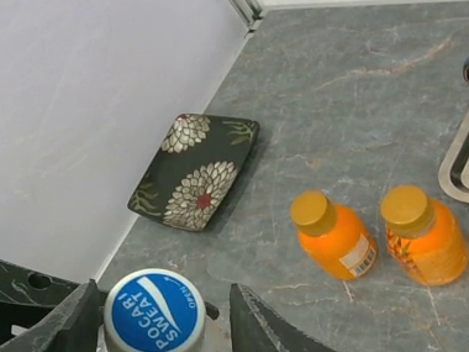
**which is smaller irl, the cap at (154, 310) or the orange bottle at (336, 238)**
The cap

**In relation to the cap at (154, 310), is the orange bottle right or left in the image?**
Right

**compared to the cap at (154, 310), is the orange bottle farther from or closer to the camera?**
Farther

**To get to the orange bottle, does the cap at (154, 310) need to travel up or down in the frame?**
Up

